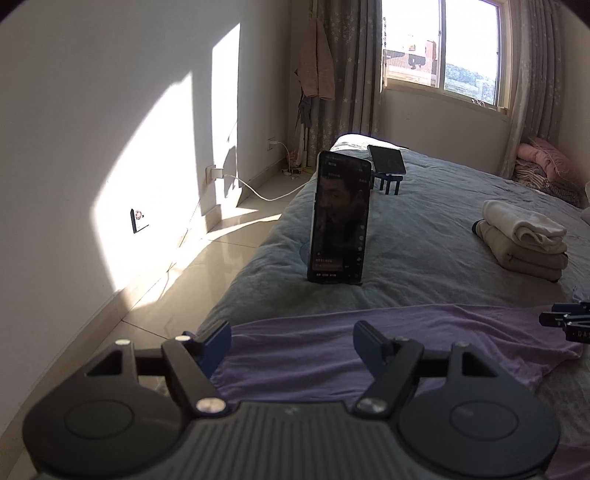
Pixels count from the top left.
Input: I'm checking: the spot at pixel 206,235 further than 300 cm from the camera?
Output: nope
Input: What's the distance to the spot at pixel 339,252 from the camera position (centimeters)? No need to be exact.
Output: roughly 35 cm
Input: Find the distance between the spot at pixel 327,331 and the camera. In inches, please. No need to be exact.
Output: roughly 11 in
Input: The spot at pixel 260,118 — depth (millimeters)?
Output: roughly 1787 mm
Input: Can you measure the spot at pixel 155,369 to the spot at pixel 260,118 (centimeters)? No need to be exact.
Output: roughly 201 cm
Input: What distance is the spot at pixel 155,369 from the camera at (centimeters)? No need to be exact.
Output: roughly 9 cm
